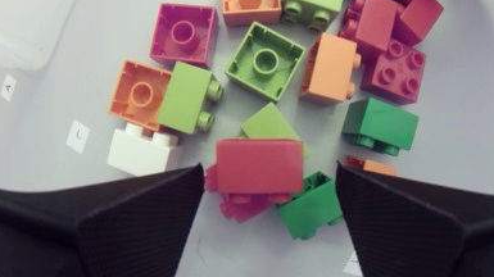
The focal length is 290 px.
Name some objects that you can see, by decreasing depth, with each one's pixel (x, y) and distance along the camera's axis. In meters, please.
1. green toy block: [264, 62]; 0.161 m
2. red toy block: [186, 33]; 0.154 m
3. red toy block: [395, 76]; 0.151 m
4. orange toy block: [139, 91]; 0.145 m
5. orange toy block: [332, 59]; 0.140 m
6. green toy block: [379, 126]; 0.138 m
7. green toy block: [268, 122]; 0.135 m
8. green toy block: [187, 91]; 0.135 m
9. green toy block: [317, 205]; 0.132 m

